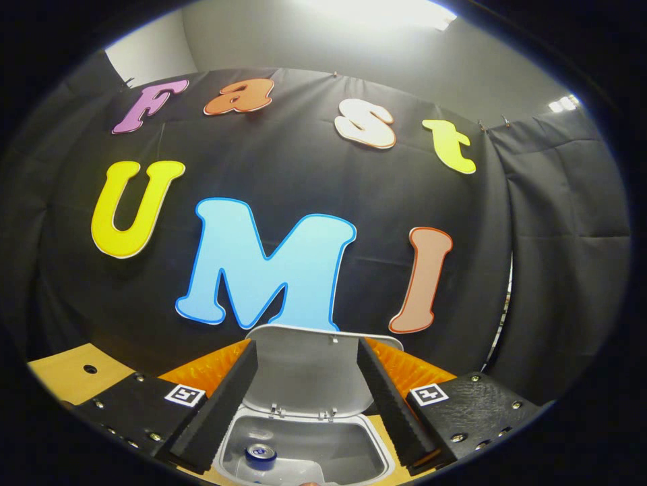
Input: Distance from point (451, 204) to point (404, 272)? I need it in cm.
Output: 27.7 cm
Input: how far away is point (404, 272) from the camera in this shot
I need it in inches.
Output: 18.0 in
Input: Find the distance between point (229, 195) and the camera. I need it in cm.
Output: 41.7 cm
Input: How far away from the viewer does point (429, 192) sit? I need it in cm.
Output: 51.1 cm
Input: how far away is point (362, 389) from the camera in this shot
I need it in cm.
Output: 22.2 cm
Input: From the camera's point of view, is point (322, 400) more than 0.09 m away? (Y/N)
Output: Y
